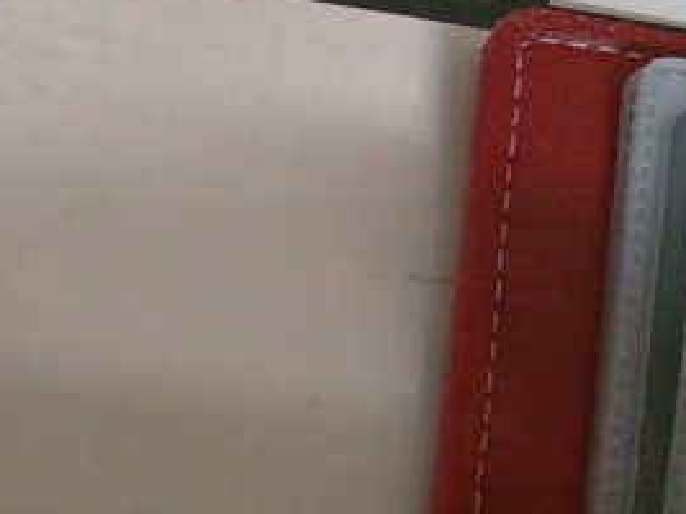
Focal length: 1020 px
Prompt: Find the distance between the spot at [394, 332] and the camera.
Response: 4.2 in.

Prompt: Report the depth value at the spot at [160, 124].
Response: 4.0 in.

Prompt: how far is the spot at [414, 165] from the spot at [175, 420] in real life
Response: 1.4 in.

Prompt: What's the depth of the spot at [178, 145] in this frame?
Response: 4.0 in.

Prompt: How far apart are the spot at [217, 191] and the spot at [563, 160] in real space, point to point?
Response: 1.4 in.

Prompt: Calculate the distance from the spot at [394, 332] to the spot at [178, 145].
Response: 1.2 in.

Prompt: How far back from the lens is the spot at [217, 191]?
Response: 4.1 in.

